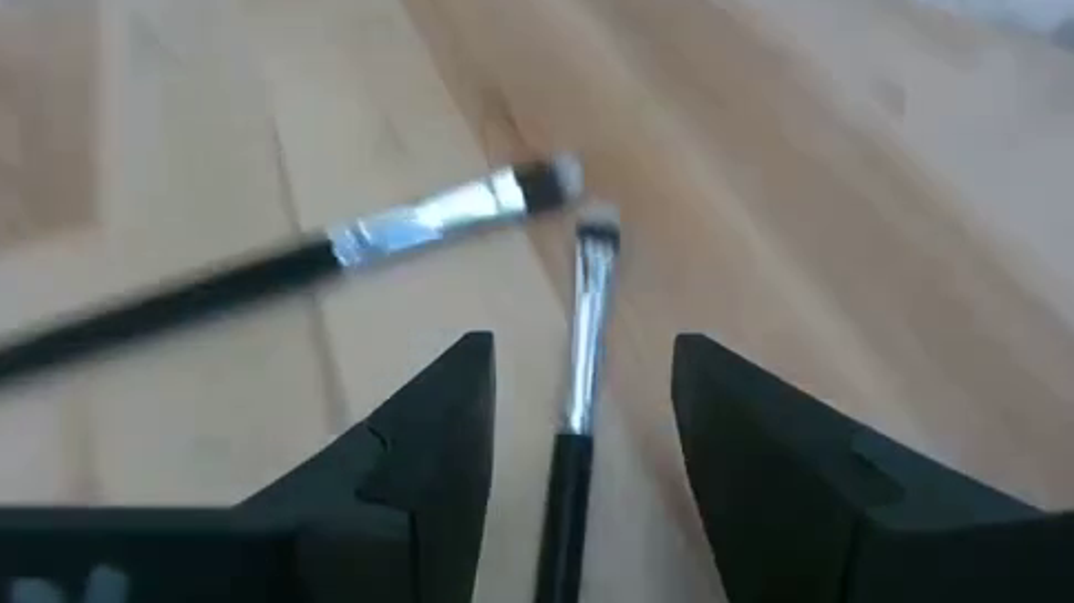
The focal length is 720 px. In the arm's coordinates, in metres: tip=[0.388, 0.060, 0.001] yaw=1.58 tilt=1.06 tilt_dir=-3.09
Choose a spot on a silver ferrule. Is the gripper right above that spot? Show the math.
Silver ferrule: pixel (581, 386)
Going straight down, the gripper lands at: (585, 418)
Offset right in the picture ≈ 0.000 m
Offset up in the picture ≈ 0.006 m
Picture right, in the arm's axes = (cos(yaw), sin(yaw)) = (cos(1.58), sin(1.58)) = (-0.009, 1.000)
Picture up, in the arm's axes = (-sin(yaw), cos(yaw)) = (-1.000, -0.009)
Move = offset right · picture right + offset up · picture up = 0.000 · (-0.009, 1.000) + 0.006 · (-1.000, -0.009) = (-0.006, 0.000) m
New position = tip + move = (0.388, 0.060) + (-0.006, 0.000) = (0.382, 0.060) m
Distance to move = √((-0.006)² + 0.000²) = 0.006 m
Lined up (within 0.02 m)? 0.006 < 0.02, so yes
